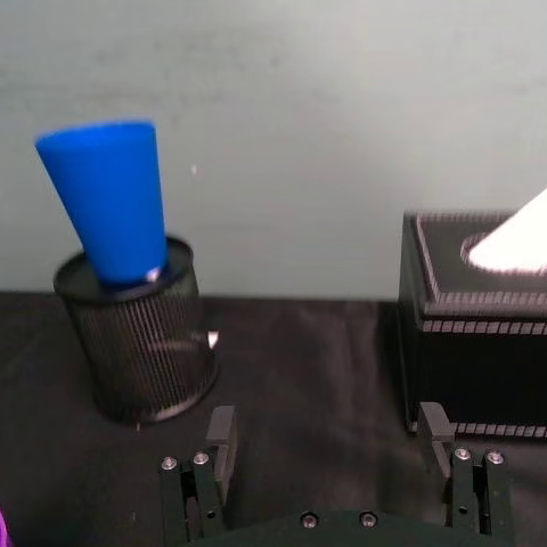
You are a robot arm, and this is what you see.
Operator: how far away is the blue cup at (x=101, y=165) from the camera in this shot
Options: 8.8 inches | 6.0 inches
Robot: 8.8 inches
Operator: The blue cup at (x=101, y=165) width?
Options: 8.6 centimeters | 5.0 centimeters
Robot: 5.0 centimeters
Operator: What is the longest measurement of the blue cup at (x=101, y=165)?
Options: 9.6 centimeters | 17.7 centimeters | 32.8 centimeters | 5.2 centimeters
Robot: 9.6 centimeters
